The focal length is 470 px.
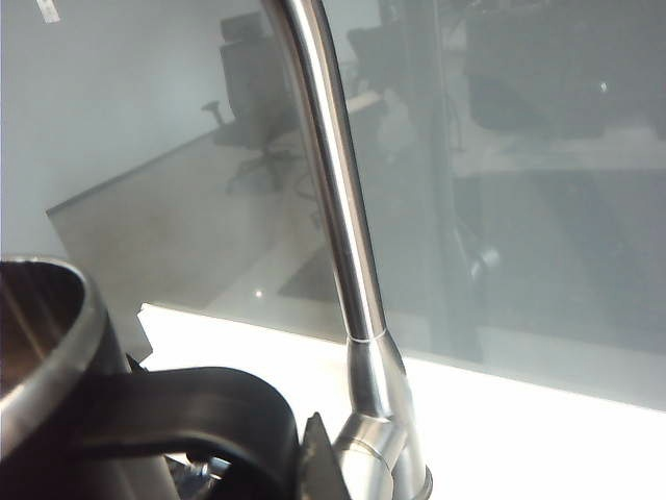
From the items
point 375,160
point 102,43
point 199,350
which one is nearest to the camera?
point 375,160

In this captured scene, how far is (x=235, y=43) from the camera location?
0.975 feet

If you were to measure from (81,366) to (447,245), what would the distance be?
268mm

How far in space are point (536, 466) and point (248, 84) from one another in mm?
331

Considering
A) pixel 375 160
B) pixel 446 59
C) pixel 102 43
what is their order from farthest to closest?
1. pixel 102 43
2. pixel 375 160
3. pixel 446 59

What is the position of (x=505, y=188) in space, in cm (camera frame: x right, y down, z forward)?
(9.8, -3.6, 27.9)

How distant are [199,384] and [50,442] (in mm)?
21

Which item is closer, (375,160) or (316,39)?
(316,39)

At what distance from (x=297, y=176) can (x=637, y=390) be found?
0.265m

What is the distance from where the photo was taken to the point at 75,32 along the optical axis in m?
0.344

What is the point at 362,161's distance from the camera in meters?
0.309

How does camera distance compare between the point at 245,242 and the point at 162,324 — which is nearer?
the point at 245,242

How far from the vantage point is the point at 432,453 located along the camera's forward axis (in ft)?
1.197

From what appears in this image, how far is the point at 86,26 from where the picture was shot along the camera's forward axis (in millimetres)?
336

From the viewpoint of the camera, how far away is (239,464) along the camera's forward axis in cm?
6.7

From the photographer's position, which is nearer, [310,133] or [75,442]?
[75,442]

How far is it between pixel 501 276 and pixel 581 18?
6.08 inches

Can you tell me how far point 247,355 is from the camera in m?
0.436

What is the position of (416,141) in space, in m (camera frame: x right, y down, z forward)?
(0.047, -0.065, 0.288)

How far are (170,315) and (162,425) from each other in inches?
17.70

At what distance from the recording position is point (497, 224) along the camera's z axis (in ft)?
0.961

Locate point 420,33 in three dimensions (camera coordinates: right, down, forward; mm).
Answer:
(44, -115, 255)

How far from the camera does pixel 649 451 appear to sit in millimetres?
299
